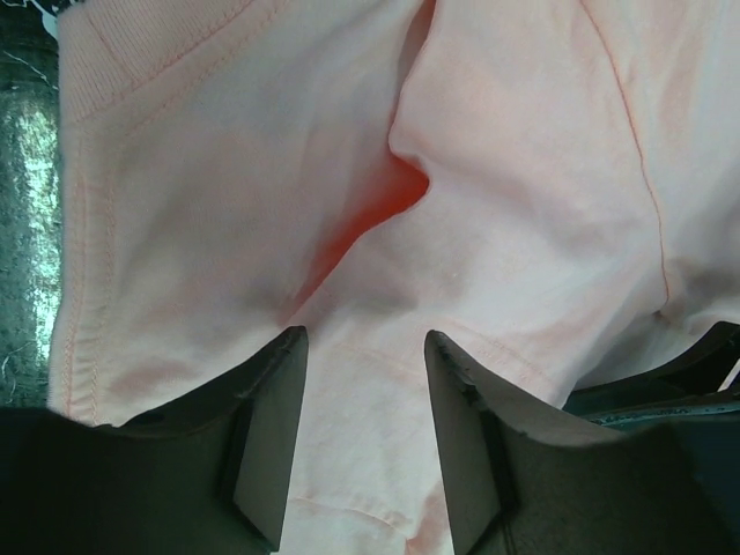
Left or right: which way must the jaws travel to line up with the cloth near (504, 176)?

Right

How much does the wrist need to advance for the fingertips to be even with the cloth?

6.6 cm

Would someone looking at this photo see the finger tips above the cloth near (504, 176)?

No

